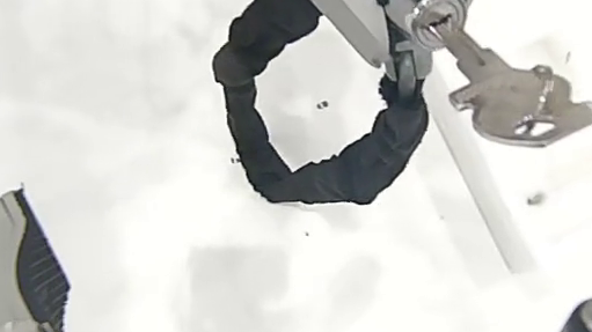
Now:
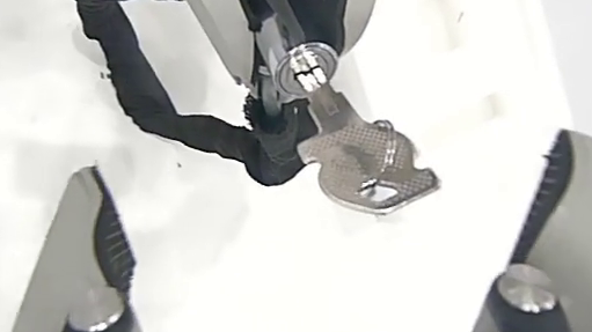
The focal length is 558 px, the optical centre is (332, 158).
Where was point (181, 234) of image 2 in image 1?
[320, 299]
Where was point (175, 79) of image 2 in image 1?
[302, 155]
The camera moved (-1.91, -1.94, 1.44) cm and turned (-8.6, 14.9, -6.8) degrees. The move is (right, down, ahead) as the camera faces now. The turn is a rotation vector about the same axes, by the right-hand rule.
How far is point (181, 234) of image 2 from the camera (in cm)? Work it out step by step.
In image 1: (320, 299)
Lens distortion: small
Corrected for the turn = (320, 299) rotated by (8.6, -14.9, 6.8) degrees = (161, 205)
Shift in y = 205 − 234 = -29 px
Pixels from centre = 205 − 158 = 47 px
Depth = (focal length × move down − pixels from centre × move ahead) ÷ shift = (558 × (-1.94) − 47 × 1.44) ÷ (-29) = (-1082.52 − 67.68) ÷ (-29) = -1150.2 ÷ (-29) = 39.7 cm
